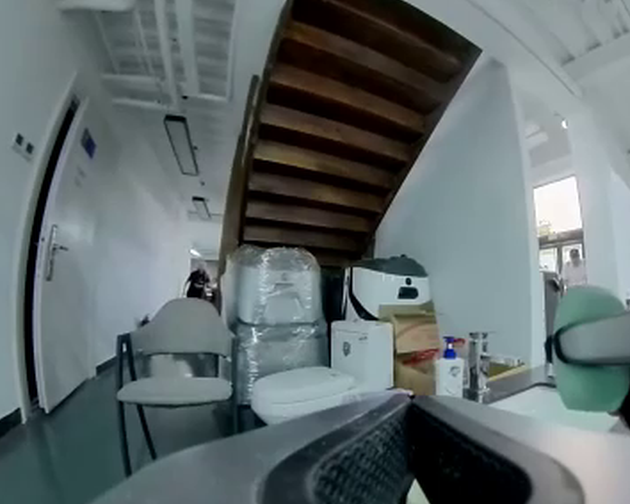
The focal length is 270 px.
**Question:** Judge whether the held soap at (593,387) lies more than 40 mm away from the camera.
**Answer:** yes

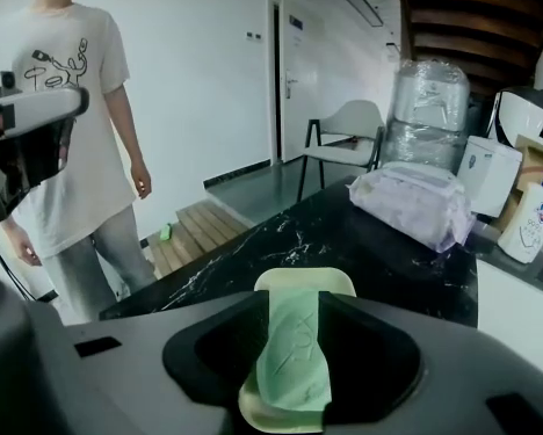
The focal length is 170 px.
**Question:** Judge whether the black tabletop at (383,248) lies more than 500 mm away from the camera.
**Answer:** no

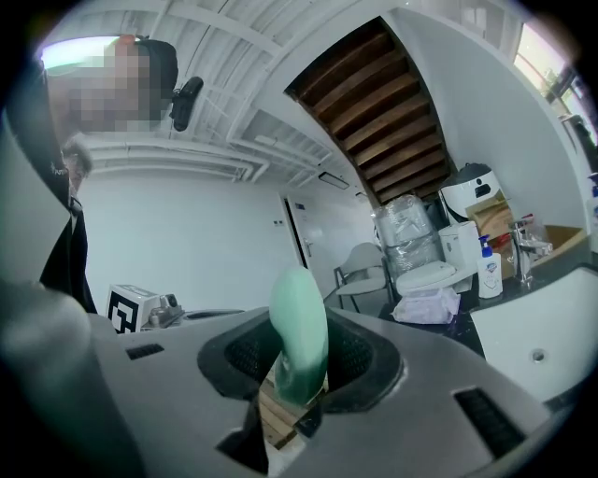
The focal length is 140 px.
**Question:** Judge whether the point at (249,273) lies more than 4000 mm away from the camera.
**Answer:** no

